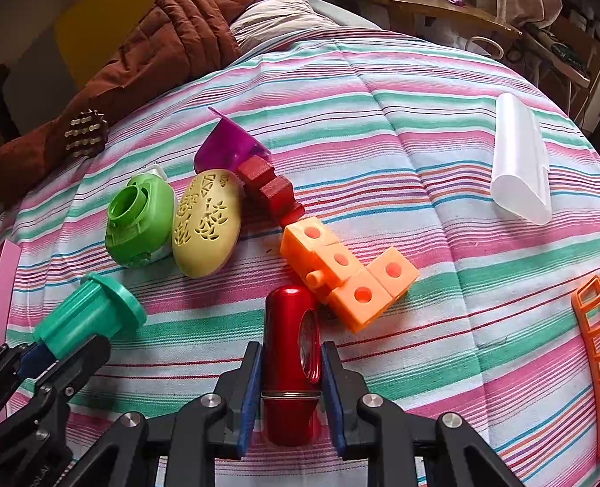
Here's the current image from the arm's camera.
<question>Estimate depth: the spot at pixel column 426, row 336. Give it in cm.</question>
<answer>12</answer>
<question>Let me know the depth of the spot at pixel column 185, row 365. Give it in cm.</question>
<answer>12</answer>
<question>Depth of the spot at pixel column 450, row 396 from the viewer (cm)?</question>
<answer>10</answer>
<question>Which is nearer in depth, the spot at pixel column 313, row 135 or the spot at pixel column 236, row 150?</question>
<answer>spot at pixel column 236, row 150</answer>
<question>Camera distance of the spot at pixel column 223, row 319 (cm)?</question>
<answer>14</answer>
